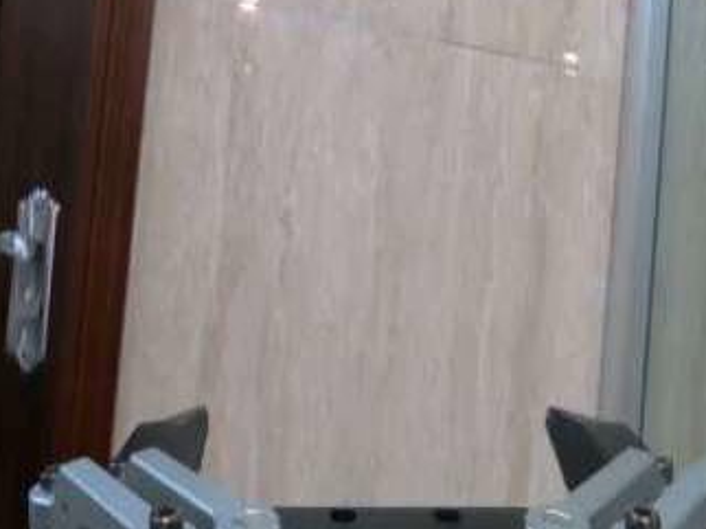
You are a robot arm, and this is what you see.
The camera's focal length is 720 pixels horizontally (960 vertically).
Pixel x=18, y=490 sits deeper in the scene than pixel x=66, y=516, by twenty-five inches.
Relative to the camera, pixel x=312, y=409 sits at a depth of twenty-nine inches.
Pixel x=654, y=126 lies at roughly twenty-nine inches from the camera.
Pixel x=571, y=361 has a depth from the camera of thirty inches.
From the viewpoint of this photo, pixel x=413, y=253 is twenty-nine inches away.
